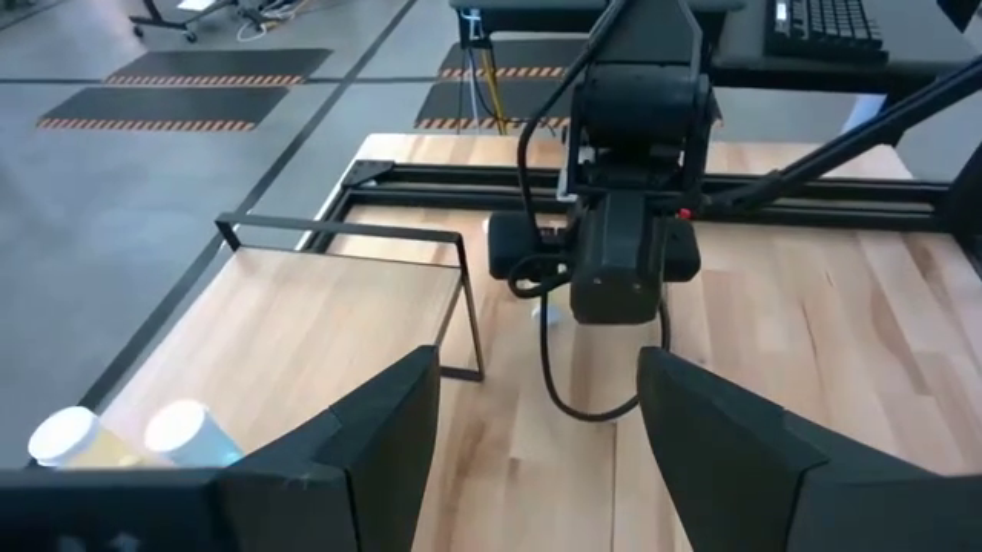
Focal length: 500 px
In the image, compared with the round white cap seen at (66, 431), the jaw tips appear higher.
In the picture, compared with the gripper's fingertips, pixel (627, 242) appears higher.
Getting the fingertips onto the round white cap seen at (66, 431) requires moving 21.3 cm left, 9.1 cm down and 9.7 cm forward.
